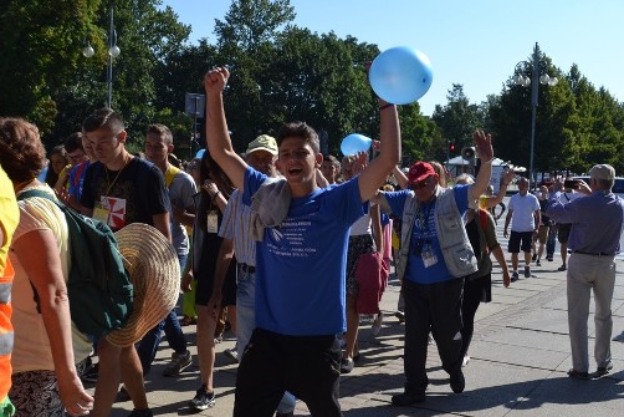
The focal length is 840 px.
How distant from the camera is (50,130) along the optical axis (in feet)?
134

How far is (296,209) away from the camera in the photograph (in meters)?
3.86

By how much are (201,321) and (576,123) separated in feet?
194

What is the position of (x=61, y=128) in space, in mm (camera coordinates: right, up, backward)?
(-14912, 4732, -50044)

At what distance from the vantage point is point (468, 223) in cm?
735

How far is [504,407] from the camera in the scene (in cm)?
623

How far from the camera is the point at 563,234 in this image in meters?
17.3

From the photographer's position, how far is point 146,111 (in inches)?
2213

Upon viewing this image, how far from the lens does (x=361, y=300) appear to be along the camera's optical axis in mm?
7010

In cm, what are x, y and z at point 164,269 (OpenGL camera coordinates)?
(-68, -28, -388)

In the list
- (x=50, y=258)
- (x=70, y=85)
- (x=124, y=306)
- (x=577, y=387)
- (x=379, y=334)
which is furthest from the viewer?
(x=70, y=85)

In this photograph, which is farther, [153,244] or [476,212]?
[476,212]

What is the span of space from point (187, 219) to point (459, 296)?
2.34 m

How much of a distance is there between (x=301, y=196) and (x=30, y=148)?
128 cm

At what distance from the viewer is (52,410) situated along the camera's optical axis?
120 inches

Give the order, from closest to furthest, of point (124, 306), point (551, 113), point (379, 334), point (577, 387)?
point (124, 306), point (577, 387), point (379, 334), point (551, 113)

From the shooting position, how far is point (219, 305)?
5.64 meters

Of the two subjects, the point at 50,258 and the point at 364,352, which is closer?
the point at 50,258

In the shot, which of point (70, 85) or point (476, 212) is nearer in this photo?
point (476, 212)

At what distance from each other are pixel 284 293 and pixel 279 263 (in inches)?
5.6

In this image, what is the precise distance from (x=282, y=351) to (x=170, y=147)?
362 centimetres

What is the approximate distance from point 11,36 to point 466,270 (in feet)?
107

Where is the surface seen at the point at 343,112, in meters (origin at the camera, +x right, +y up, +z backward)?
(2.45, 7.42, -65.84)
